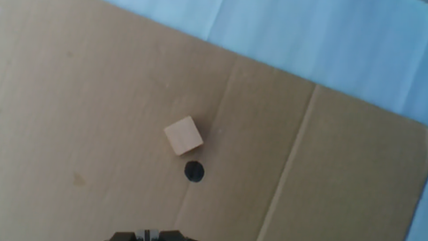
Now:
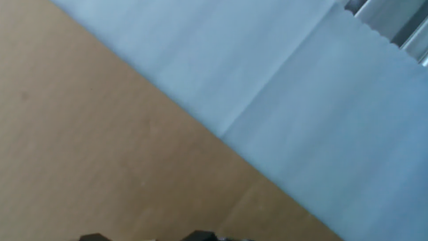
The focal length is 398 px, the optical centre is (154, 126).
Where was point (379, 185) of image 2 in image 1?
[311, 37]
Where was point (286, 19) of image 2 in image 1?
out of view
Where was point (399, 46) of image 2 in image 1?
out of view
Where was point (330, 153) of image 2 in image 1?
[276, 27]
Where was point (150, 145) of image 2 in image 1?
[163, 59]
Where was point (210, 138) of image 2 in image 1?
[199, 42]
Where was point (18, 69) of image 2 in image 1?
[58, 38]
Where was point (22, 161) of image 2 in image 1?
[83, 98]
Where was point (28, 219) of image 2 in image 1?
[100, 133]
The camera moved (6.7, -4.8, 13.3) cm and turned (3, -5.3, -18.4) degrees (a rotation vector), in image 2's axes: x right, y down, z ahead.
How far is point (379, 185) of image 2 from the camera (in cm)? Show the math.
Match in image 1: (311, 37)
Lens distortion: small
Corrected for the turn = (311, 37) rotated by (-3, 5.3, 18.4) degrees = (371, 117)
Parallax in y = 117 - 185 = -68 px
Pixels from centre = 117 - 126 = -9 px
Depth = (focal length * move down - pixels from centre * move ahead) / parallax = (398 * (-4.8) - (-9) * 13.3) / (-68) = (-1910.4 - (-119.7)) / (-68) = -1790.7 / (-68) = 26.3 cm
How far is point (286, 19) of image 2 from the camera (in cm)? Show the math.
Match in image 1: out of view, so can't triangulate
Depth by eye ≈ 28.1 cm
